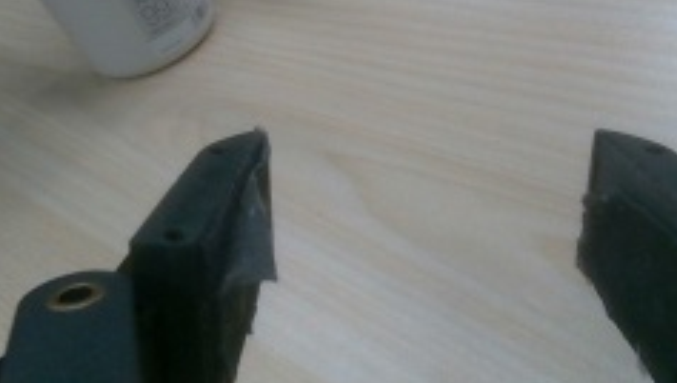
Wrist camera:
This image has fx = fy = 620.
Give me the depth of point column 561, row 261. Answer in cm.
approximately 17.3 centimeters
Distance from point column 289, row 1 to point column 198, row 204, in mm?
approximately 260 millimeters
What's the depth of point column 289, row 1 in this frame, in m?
approximately 0.318 meters
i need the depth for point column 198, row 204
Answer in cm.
approximately 7.8 centimeters
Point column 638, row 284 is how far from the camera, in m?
approximately 0.085 meters
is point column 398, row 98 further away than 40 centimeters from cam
no
